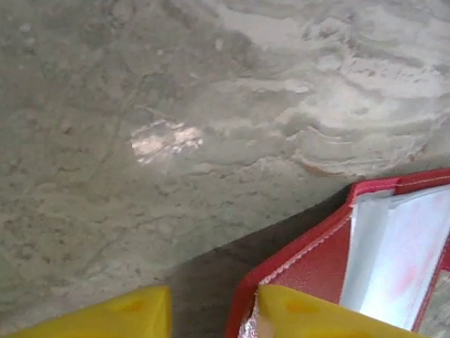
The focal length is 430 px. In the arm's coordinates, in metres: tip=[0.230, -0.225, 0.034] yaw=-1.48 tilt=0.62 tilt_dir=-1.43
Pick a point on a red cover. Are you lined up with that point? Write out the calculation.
Red cover: pixel (310, 265)
Spot straight below the gripper: (161, 252)
Error right in the picture ≈ 0.039 m
Error up in the picture ≈ -0.013 m
Picture right, in the arm's axes = (cos(yaw), sin(yaw)) = (cos(-1.48), sin(-1.48)) = (0.091, -0.996)
Picture up, in the arm's axes = (-sin(yaw), cos(yaw)) = (0.996, 0.091)
Move = error right · picture right + error up · picture up = 0.039 · (0.091, -0.996) + (-0.013) · (0.996, 0.091) = (-0.009, -0.040) m
Target = tip + move = (0.230, -0.225) + (-0.009, -0.040) = (0.221, -0.265) m
Distance to move = √((-0.009)² + (-0.040)²) = 0.041 m
Lined up (within 0.02 m)? 0.041 ≥ 0.02, so no
